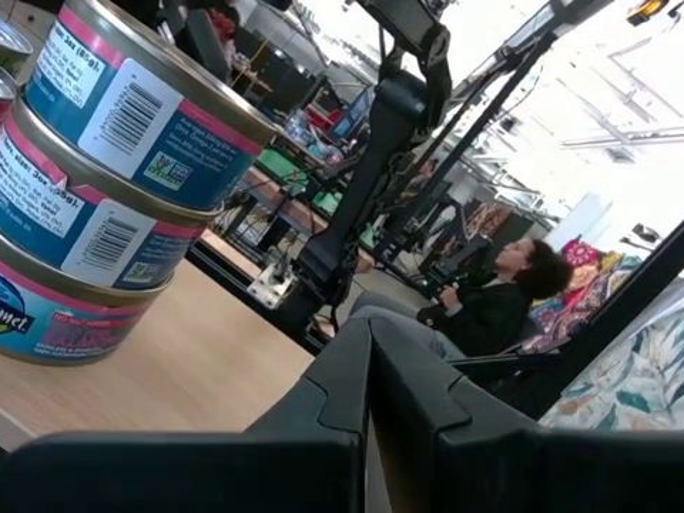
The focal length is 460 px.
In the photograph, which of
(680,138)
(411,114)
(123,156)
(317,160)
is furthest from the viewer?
(680,138)

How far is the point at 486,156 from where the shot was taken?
451.3 centimetres

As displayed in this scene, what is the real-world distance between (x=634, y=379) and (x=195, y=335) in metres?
3.19

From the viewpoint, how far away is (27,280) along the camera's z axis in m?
0.17

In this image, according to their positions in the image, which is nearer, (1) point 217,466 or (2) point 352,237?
(1) point 217,466

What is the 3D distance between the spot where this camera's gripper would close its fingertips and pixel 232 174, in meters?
0.10

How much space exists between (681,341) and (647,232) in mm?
1374

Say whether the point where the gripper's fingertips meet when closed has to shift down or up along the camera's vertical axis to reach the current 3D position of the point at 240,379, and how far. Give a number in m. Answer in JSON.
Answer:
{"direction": "down", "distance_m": 0.049}

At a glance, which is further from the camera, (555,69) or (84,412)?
(555,69)

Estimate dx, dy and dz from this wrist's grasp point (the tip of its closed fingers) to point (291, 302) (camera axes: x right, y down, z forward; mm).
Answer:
(-85, 51, 599)

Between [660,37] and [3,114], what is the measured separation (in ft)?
13.76

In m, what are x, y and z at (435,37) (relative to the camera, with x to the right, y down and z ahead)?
(0.094, -0.222, 0.472)

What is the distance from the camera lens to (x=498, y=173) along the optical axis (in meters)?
4.48

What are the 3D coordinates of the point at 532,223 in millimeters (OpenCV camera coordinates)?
(1756, -310, 4315)

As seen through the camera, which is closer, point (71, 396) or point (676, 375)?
point (71, 396)

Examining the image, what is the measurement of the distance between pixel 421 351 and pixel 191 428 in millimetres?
156

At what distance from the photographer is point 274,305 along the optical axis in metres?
0.71

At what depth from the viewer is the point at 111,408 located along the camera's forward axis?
18.5cm

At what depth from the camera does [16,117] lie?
0.514 ft

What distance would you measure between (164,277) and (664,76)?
4.39 meters

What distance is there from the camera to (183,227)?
18.2cm

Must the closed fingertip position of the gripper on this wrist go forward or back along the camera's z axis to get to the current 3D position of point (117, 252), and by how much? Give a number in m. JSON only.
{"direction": "forward", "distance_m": 0.064}

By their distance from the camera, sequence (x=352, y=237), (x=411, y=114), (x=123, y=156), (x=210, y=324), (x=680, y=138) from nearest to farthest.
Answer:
(x=123, y=156), (x=210, y=324), (x=411, y=114), (x=352, y=237), (x=680, y=138)

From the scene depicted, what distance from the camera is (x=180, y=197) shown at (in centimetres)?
17.0

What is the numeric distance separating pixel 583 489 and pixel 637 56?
14.604 feet

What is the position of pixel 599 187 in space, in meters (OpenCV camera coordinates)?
(2.259, -0.608, 4.105)

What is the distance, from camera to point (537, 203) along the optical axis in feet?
14.21
